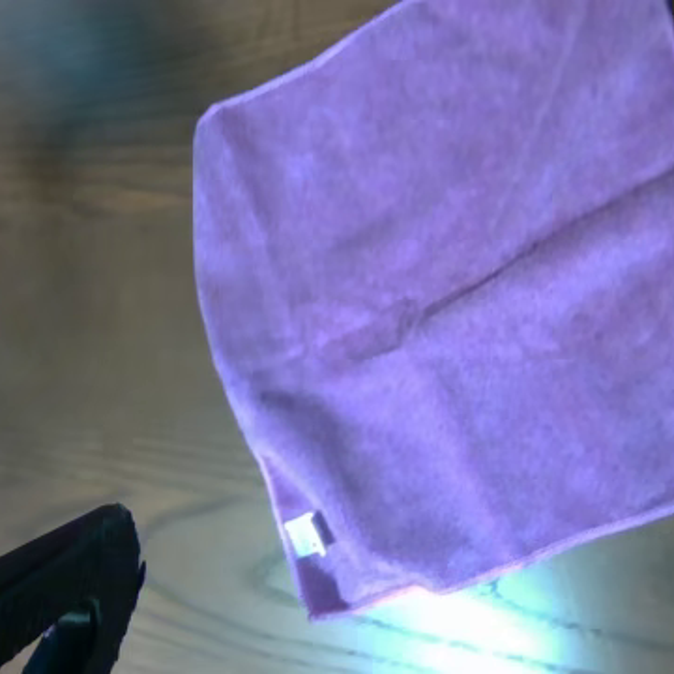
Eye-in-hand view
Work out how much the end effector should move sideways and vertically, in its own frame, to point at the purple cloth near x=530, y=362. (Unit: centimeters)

right: 4.9 cm, then down: 6.3 cm

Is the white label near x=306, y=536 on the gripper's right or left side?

left

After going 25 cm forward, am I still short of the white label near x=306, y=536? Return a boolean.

false

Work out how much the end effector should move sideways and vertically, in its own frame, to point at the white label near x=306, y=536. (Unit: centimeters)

left: 6.9 cm, then down: 17.3 cm

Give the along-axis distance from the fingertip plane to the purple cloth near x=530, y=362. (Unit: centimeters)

19.1 cm

